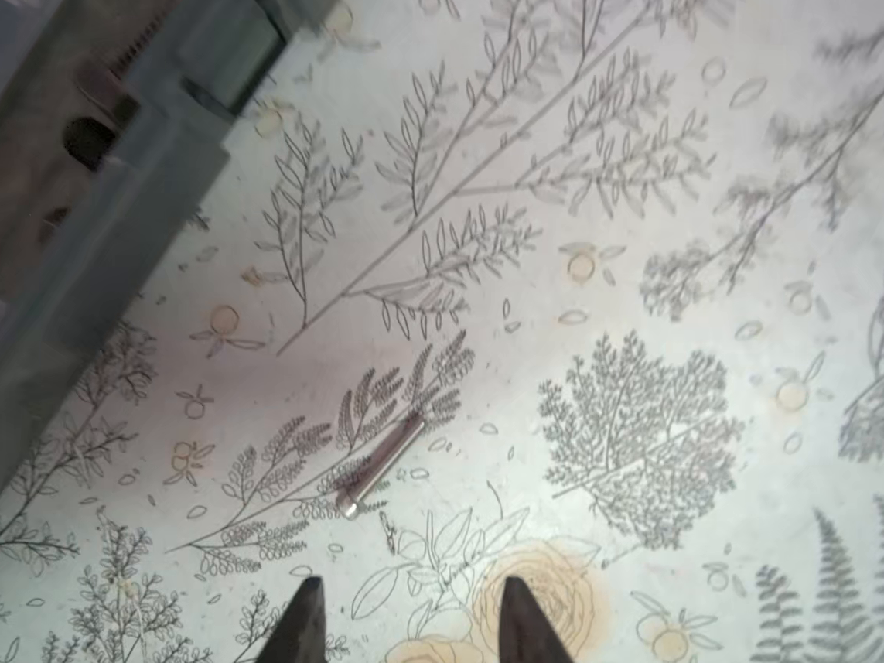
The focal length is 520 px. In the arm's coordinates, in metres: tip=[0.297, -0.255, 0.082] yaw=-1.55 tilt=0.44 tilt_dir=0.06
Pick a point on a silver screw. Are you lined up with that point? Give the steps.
Silver screw: at (381, 464)
Going straight down, the gripper lands at: (425, 475)
Offset right in the picture ≈ -0.013 m
Offset up in the picture ≈ 0.003 m
Picture right, in the arm's axes = (cos(yaw), sin(yaw)) = (cos(-1.55), sin(-1.55)) = (0.021, -1.000)
Picture up, in the arm's axes = (-sin(yaw), cos(yaw)) = (1.000, 0.021)
Move = offset right * picture right + offset up * picture up = -0.013 * (0.021, -1.000) + 0.003 * (1.000, 0.021) = (0.003, 0.013) m
Target = tip + move = (0.297, -0.255) + (0.003, 0.013) = (0.300, -0.242) m
Distance to move = sqrt(0.003^2 + 0.013^2) = 0.013 m
Lined up (within 0.02 m)? 0.013 < 0.02, so yes
